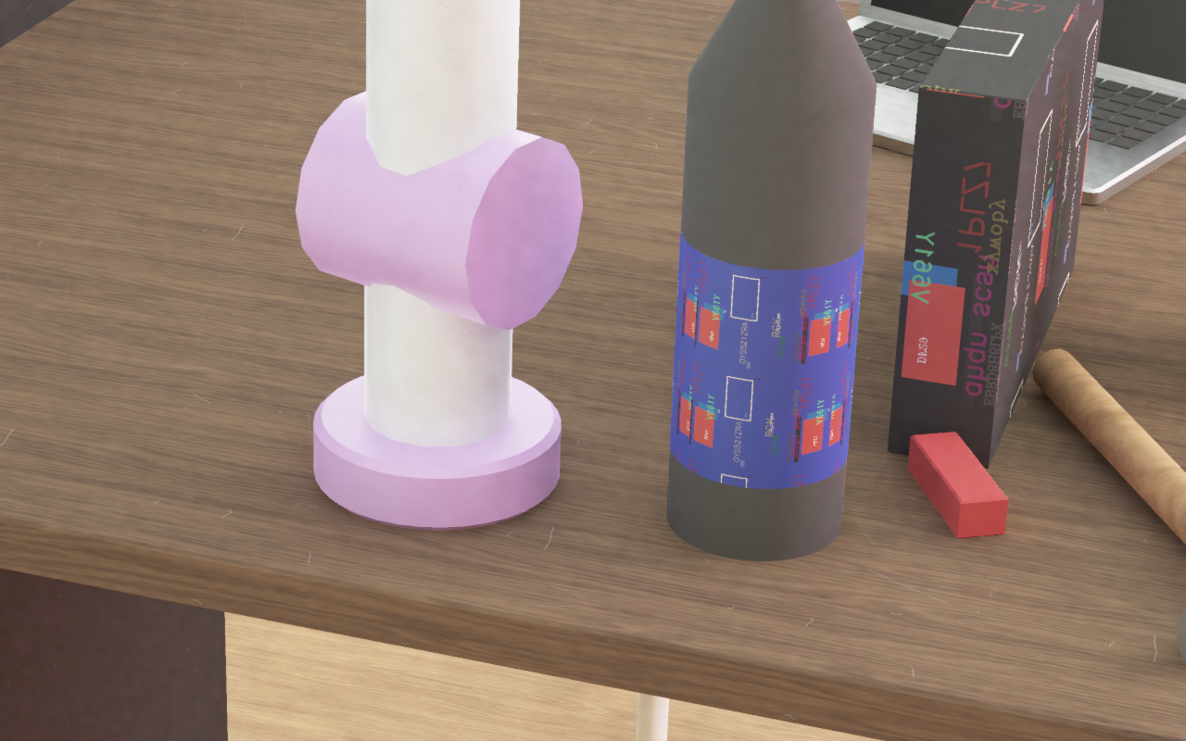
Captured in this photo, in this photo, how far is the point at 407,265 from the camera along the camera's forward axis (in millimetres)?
1389

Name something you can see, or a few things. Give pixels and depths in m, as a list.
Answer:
- block (957,485): 1.452 m

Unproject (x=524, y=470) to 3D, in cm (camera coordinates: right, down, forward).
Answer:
(-3.4, 5.0, 143.9)

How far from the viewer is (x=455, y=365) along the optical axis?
1.424 m

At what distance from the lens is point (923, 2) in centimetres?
211.5

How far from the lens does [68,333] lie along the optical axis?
162.9cm

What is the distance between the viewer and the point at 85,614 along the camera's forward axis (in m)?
2.347

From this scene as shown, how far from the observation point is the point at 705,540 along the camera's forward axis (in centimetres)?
142.4

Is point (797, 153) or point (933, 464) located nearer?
point (797, 153)

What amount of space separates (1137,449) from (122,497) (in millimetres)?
516

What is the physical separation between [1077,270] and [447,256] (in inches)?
20.91

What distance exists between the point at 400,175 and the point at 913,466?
316 millimetres

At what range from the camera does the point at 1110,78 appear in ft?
6.680

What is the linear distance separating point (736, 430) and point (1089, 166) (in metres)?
0.575

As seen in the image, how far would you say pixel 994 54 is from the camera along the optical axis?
58.64 inches

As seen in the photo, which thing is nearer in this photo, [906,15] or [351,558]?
[351,558]

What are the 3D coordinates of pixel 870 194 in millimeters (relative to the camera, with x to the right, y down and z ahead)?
(177, -113, 1858)
